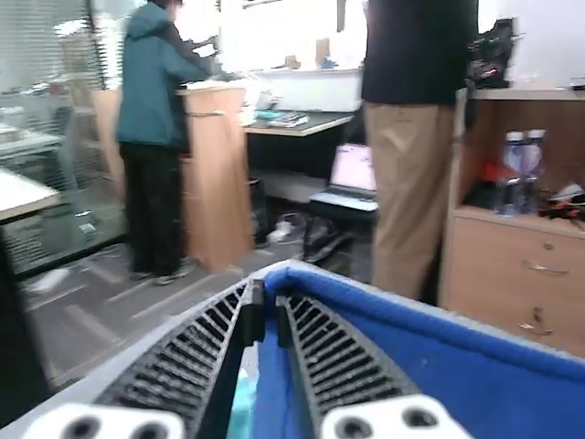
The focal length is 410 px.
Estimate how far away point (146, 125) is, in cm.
185.7
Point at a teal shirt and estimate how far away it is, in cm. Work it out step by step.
Position in the image: (159, 63)
Endpoints: (156, 145), (170, 18)
Span in pixels = √((170 − 156)² + (145 − 18)²) = 128 px
Real span ≈ 53.9 cm
Distance from the camera = focal length × real span ÷ span in pixels = 410 × 53.9 ÷ 128 = 172.6 cm
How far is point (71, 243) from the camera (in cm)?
244.5
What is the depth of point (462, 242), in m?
1.192
